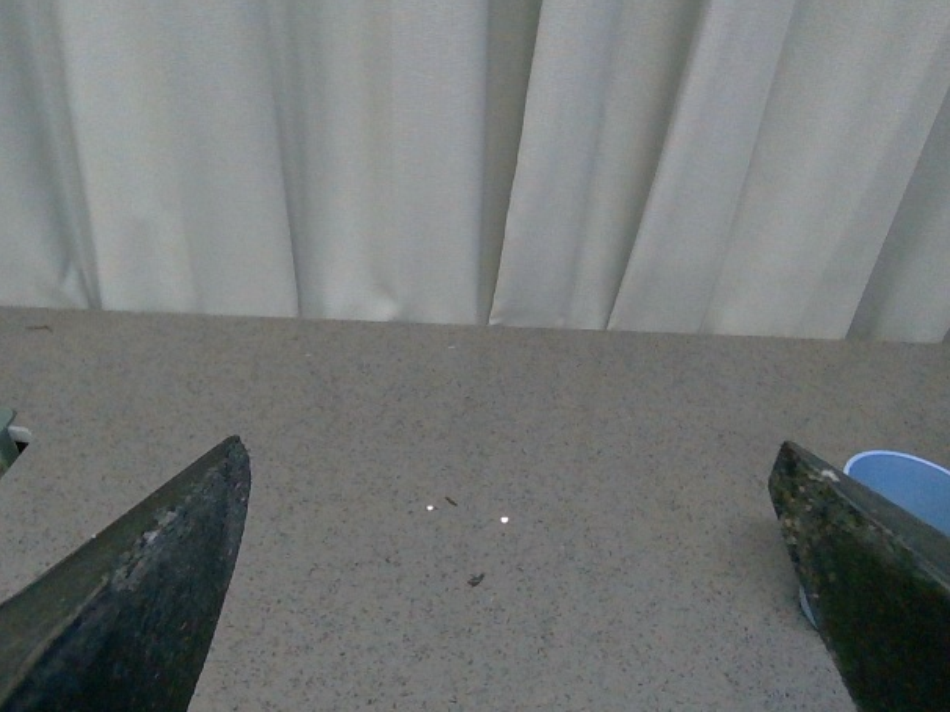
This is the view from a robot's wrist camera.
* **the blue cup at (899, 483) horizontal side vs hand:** right
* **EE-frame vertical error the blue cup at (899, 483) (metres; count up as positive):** -0.191
